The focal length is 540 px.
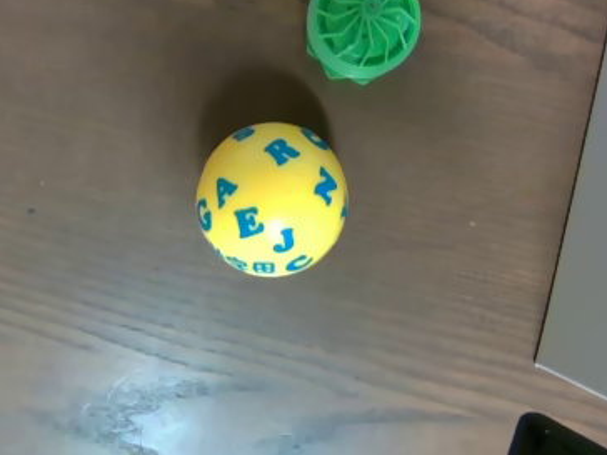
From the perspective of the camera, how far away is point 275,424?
274 mm

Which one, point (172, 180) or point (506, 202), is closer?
point (172, 180)

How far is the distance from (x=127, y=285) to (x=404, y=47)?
6.83 inches

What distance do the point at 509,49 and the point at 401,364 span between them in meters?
0.168

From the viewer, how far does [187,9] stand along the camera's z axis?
10.45 inches

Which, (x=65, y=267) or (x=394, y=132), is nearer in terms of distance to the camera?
(x=65, y=267)

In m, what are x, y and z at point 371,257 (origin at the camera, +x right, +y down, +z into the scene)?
(0.033, 0.015, 0.280)

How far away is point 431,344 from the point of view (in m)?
0.285

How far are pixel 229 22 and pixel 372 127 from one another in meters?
0.088

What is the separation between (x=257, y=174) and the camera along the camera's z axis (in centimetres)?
20.9

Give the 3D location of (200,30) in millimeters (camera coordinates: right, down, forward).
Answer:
(-51, -97, 266)

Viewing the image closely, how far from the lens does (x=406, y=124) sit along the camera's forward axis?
28.1cm

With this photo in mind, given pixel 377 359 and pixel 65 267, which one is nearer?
pixel 65 267

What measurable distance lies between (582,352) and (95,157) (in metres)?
0.248

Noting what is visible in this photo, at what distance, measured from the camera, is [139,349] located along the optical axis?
0.264 meters

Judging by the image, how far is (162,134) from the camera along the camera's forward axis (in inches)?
10.42

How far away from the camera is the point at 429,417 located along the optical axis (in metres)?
0.285
